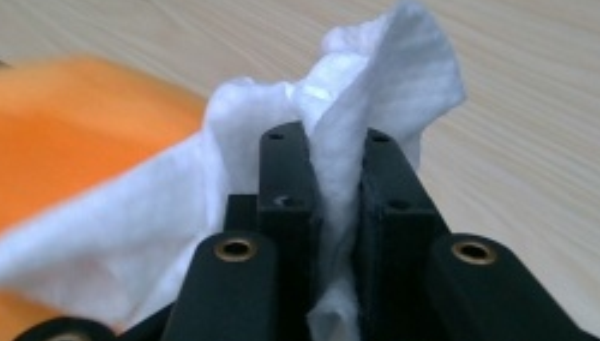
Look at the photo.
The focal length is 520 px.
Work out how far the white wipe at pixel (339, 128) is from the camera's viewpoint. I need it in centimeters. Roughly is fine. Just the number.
9
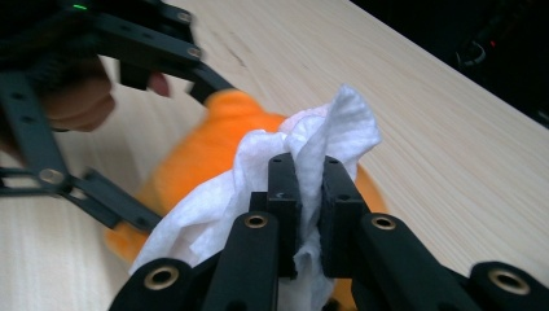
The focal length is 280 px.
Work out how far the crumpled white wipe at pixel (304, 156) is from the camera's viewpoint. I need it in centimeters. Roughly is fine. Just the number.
9
